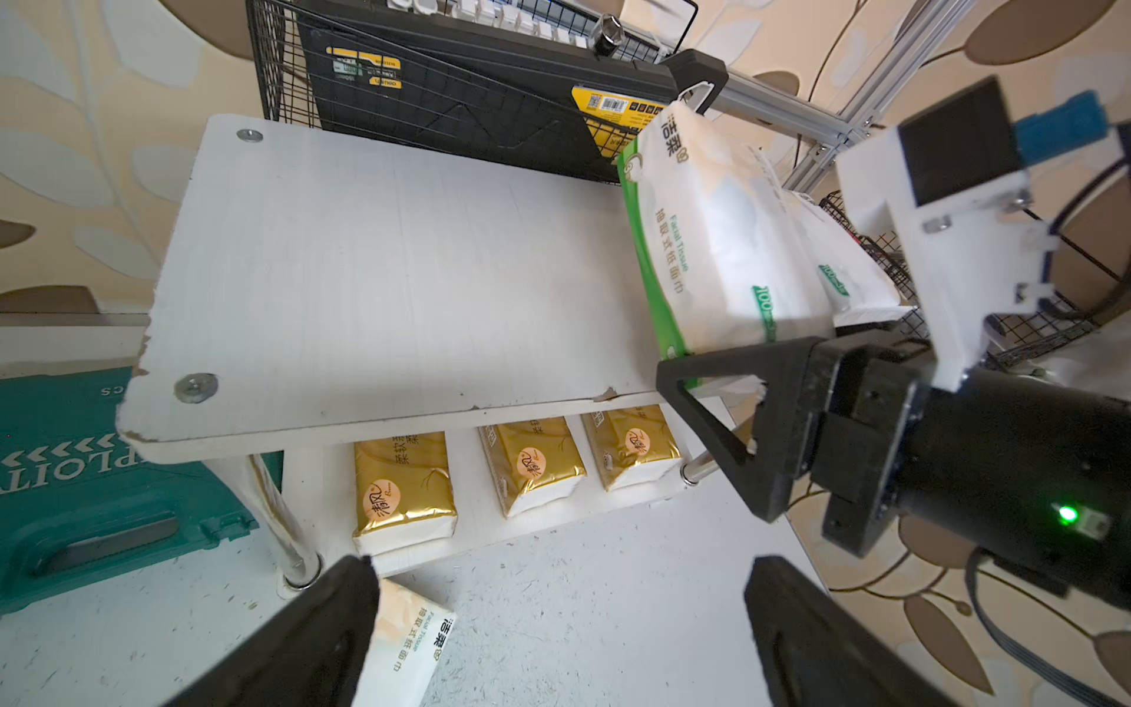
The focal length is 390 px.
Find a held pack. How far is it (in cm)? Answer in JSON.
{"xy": [704, 245], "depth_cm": 18.9}
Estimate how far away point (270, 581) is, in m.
0.386
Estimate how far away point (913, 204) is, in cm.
13.8
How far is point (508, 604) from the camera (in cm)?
44.5
